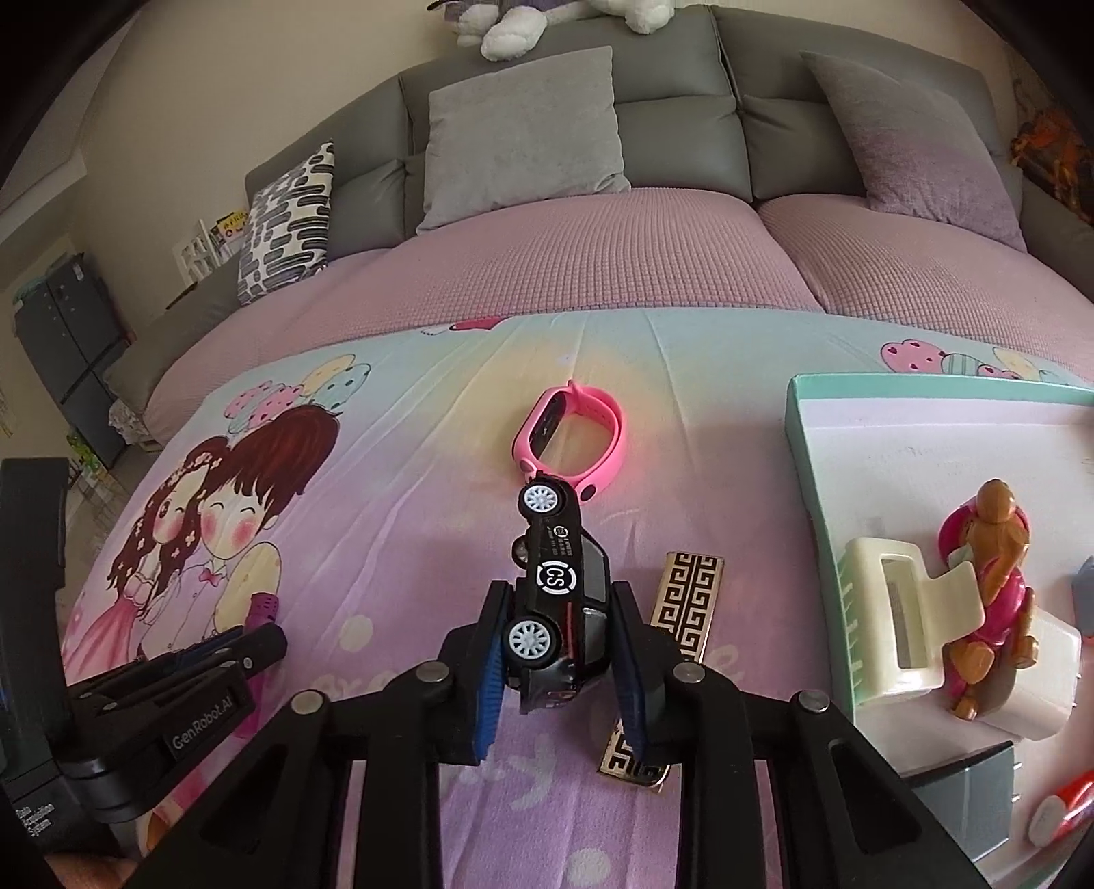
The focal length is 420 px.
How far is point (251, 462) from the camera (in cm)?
27.1
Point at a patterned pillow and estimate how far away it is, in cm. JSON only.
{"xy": [282, 251], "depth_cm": 77.1}
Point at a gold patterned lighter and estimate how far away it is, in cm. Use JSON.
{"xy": [689, 578], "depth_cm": 13.4}
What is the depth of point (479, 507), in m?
0.193
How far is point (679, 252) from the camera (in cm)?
36.5
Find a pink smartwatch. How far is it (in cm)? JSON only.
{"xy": [590, 403], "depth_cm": 20.5}
